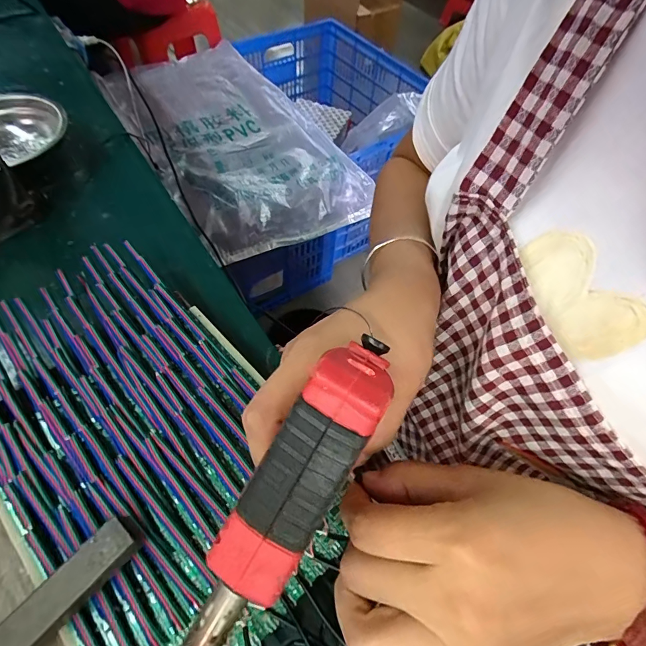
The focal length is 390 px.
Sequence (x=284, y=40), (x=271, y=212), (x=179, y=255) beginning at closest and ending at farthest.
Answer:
(x=179, y=255)
(x=271, y=212)
(x=284, y=40)

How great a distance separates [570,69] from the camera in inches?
6.66

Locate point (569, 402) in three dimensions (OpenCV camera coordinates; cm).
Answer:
(11.7, 3.8, 18.3)

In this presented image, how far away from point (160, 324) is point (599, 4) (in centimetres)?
29.8

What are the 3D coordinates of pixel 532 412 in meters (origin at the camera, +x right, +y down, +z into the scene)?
(0.111, 0.047, 0.204)

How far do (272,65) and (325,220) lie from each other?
2.664 feet

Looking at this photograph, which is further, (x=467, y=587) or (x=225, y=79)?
(x=225, y=79)

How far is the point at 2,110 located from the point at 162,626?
1.709 feet

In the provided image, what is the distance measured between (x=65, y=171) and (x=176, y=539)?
0.40 m

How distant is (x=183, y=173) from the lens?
836 millimetres

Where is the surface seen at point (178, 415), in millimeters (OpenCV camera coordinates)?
(-95, 61, 253)

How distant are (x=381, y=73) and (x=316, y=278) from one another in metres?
0.74

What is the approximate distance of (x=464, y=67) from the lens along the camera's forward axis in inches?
10.68

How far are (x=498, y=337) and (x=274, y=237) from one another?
694 millimetres

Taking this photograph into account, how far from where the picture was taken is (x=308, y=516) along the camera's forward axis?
0.12m

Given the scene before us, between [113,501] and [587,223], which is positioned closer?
[587,223]

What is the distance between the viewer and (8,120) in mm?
421

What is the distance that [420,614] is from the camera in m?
0.15

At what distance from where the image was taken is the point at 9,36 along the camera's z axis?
53.6cm

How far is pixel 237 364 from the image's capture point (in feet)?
0.90

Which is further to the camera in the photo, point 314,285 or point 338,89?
point 338,89

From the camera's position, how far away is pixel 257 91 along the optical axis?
1023 millimetres

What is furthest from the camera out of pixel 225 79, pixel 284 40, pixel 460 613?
pixel 284 40
